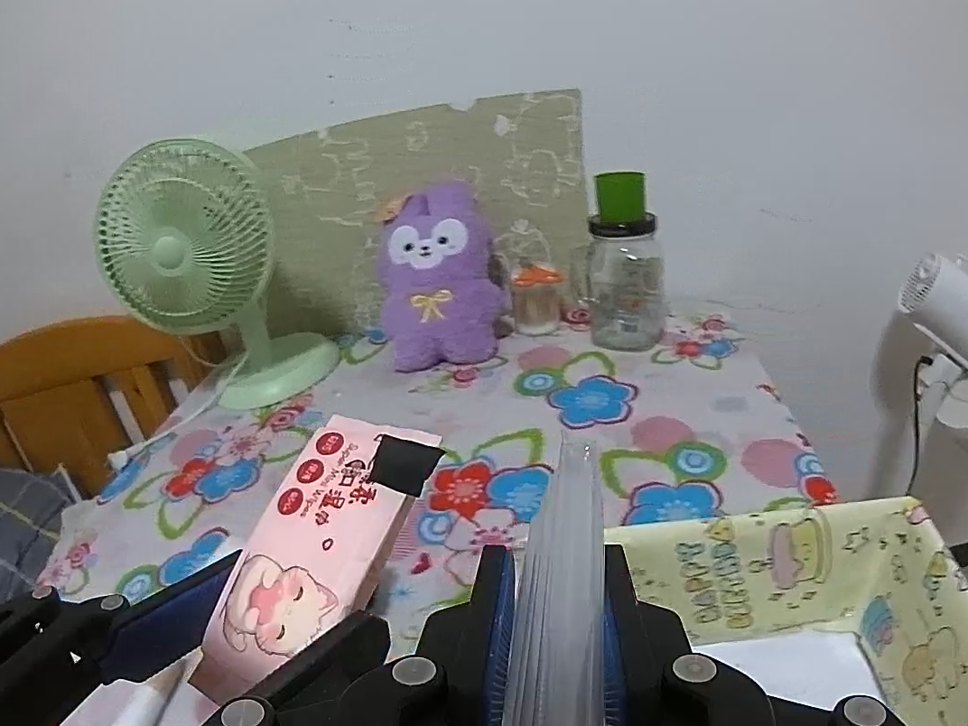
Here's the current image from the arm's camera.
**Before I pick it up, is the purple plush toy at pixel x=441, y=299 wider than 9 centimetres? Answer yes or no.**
yes

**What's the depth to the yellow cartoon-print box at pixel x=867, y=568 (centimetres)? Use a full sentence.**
Relative to the camera, the yellow cartoon-print box at pixel x=867, y=568 sits at a depth of 24.3 centimetres.

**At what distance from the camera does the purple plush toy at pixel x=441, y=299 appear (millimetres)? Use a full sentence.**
The purple plush toy at pixel x=441, y=299 sits 578 millimetres from the camera.

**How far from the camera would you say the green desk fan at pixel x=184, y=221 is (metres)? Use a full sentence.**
The green desk fan at pixel x=184, y=221 lies at roughly 0.425 metres from the camera.

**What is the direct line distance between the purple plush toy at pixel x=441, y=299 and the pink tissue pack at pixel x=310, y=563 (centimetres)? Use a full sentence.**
The actual distance between the purple plush toy at pixel x=441, y=299 and the pink tissue pack at pixel x=310, y=563 is close to 48.1 centimetres.

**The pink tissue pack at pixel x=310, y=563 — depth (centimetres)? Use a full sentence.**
The pink tissue pack at pixel x=310, y=563 lies at roughly 13.1 centimetres from the camera.

